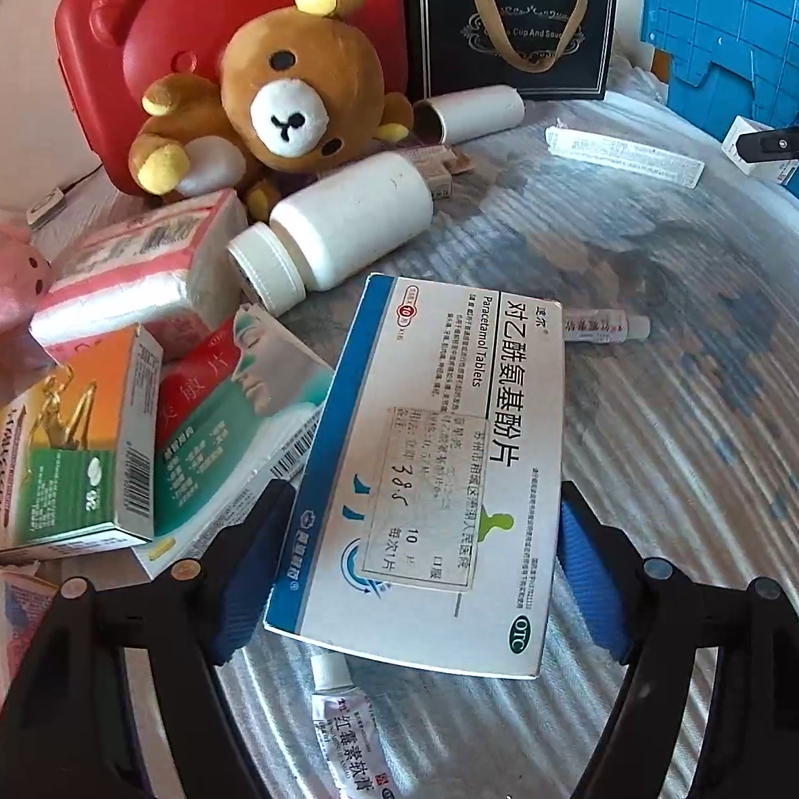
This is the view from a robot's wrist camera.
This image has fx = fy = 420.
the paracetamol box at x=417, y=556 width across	6.8cm
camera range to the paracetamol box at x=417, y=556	9.7cm
